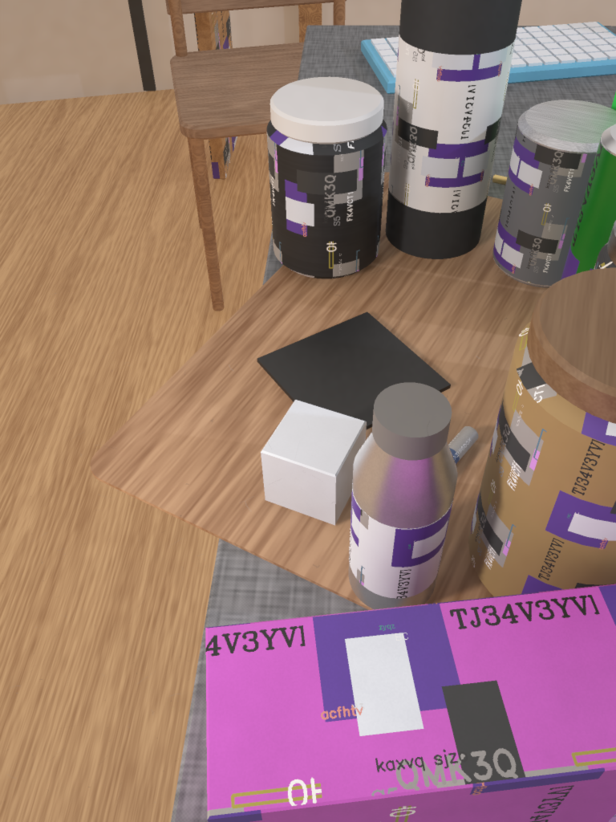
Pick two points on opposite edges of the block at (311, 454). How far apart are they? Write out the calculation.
Physical size ~ 5.6 cm
Opposite edges: (294, 509), (326, 409)
Size in the image = sqrt((326 - 294)**2 + (509 - 409)**2) = 105 px
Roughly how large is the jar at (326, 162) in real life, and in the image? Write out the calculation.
Physical size ~ 13.7 cm
Opposite edges: (326, 77), (326, 278)
Size in the image = 278 - 77 = 201 px
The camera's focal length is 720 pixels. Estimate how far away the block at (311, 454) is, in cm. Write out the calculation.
Depth = focal length * physical size / size in the image = 720 * 5.6 / 105 = 38.4 cm
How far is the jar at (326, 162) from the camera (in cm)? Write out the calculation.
Depth = focal length * physical size / size in the image = 720 * 13.7 / 201 = 49.1 cm
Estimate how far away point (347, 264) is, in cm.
53.0
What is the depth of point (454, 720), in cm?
24.6
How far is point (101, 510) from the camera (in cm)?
134.8
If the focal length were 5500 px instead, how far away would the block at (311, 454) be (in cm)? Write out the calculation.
Depth = focal length * physical size / size in the image = 5500 * 5.6 / 105 = 293.3 cm
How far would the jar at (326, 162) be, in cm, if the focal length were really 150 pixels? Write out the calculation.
Depth = focal length * physical size / size in the image = 150 * 13.7 / 201 = 10.2 cm
